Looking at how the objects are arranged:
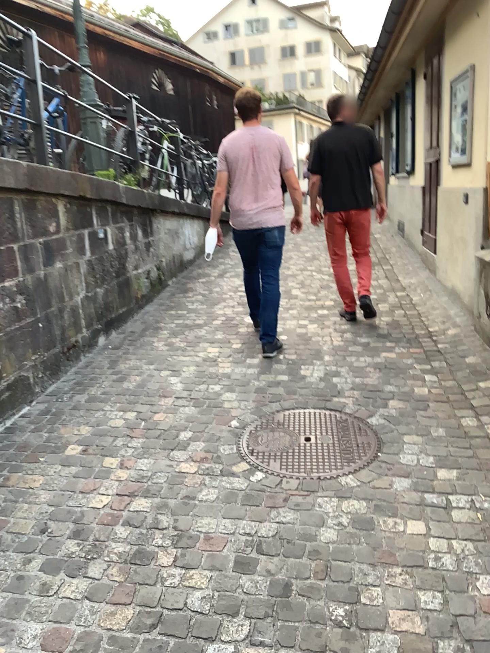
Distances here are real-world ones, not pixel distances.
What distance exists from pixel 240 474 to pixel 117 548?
0.67m

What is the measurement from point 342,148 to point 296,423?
2344 millimetres

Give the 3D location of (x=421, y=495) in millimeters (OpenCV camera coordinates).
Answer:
(750, 730, 2334)

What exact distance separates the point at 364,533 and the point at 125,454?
1.29 meters

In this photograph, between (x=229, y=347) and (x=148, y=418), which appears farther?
(x=229, y=347)

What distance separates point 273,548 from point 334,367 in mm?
1819

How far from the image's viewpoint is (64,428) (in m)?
3.11

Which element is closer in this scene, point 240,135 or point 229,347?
point 240,135

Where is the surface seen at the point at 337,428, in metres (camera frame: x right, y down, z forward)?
(0.49, 0.56, 2.94)

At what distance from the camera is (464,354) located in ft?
12.4

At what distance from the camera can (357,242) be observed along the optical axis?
4457mm

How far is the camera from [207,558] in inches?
80.7

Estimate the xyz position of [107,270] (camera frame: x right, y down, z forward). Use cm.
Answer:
(-121, -47, 473)

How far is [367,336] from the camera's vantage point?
4258 mm

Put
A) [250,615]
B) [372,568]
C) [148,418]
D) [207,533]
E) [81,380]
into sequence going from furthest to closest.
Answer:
[81,380]
[148,418]
[207,533]
[372,568]
[250,615]

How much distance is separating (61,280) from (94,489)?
6.01 feet

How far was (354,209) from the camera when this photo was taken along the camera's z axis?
4.44 metres

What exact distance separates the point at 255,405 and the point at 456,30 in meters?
3.61

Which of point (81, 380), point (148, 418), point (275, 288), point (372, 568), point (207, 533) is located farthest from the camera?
point (275, 288)

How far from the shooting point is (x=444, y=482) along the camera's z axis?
2.41 m

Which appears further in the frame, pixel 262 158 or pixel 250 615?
pixel 262 158

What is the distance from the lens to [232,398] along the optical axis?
11.1ft

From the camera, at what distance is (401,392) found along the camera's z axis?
3.29 m
